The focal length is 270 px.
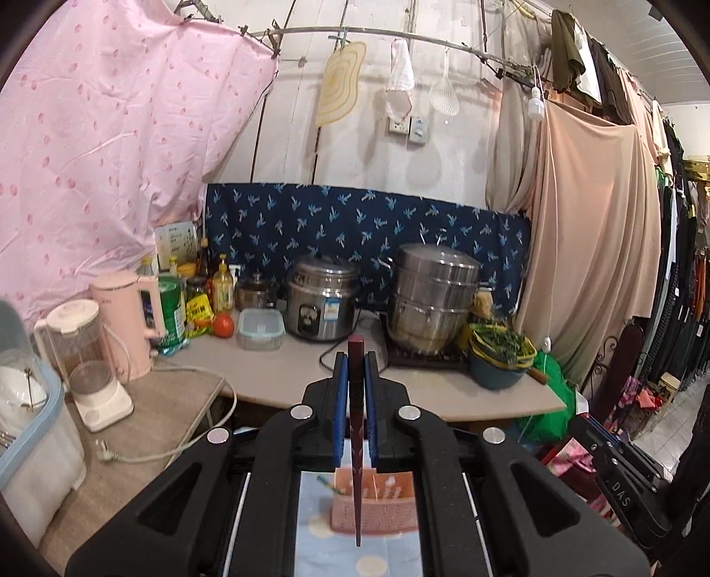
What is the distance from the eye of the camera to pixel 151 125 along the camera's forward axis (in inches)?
22.43

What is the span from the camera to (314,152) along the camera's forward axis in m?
1.09

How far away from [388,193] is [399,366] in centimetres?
65.5

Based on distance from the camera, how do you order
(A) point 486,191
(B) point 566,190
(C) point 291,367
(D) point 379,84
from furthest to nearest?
(A) point 486,191 > (D) point 379,84 > (B) point 566,190 > (C) point 291,367

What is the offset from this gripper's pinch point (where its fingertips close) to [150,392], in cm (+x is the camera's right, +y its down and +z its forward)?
(-48.0, 20.9, 33.7)

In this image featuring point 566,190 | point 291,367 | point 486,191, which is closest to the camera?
point 291,367

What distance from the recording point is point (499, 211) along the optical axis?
110.1 cm

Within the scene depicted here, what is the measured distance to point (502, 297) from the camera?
104.8 centimetres

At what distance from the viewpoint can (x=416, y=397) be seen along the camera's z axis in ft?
2.29

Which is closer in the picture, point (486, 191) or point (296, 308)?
point (296, 308)

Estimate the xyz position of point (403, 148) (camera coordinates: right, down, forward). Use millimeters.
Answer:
(212, -617, 1088)

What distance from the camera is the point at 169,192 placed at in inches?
30.48

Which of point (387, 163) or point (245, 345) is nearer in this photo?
point (245, 345)

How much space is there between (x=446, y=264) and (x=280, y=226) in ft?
2.26

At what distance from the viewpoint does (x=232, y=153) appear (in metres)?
1.07

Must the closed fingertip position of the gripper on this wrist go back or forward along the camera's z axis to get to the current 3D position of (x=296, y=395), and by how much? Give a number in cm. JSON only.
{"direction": "forward", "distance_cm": 51.0}

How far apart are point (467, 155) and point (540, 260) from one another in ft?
1.92

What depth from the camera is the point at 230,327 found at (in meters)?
0.83

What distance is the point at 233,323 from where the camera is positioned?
841 mm

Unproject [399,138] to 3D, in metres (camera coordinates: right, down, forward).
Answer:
(0.194, -0.662, 1.073)

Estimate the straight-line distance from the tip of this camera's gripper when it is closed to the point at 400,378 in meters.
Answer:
0.70

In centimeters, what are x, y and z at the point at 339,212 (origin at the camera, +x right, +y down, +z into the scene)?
(-6.6, -29.7, 105.3)

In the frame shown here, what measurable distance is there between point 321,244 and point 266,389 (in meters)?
0.64

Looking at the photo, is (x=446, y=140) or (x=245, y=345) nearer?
(x=245, y=345)

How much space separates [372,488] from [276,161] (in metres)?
1.22

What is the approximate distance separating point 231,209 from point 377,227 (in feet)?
2.06

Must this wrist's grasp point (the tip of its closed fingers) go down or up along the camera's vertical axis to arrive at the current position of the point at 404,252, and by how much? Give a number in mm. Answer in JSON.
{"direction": "up", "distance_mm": 143}
